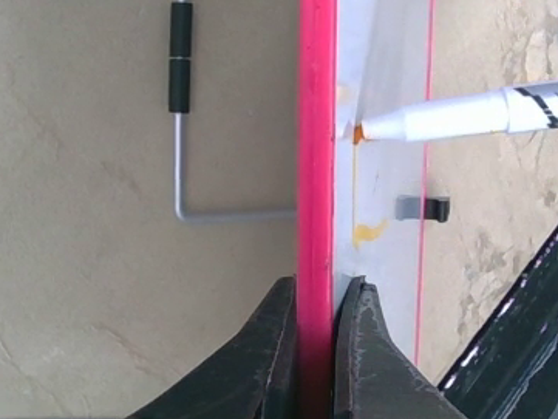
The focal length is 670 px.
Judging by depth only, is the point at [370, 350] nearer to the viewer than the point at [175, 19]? Yes.
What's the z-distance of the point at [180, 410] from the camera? 8.0 centimetres.
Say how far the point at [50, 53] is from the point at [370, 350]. 25.8 centimetres.
